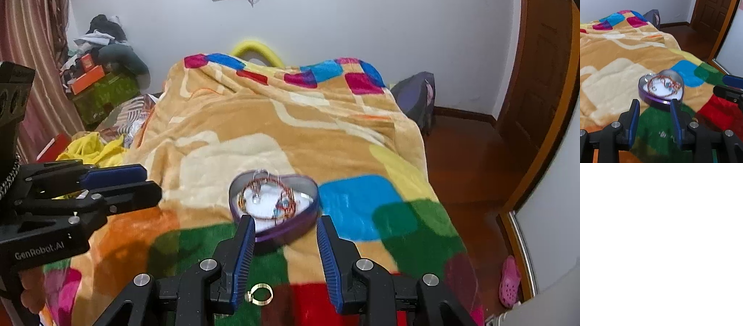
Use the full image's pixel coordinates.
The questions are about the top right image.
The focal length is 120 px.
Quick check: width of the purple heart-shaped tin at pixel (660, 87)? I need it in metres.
About 0.095 metres.
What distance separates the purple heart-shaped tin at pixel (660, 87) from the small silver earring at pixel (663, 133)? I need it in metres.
About 0.101 metres.
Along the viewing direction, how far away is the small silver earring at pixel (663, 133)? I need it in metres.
About 0.193 metres.
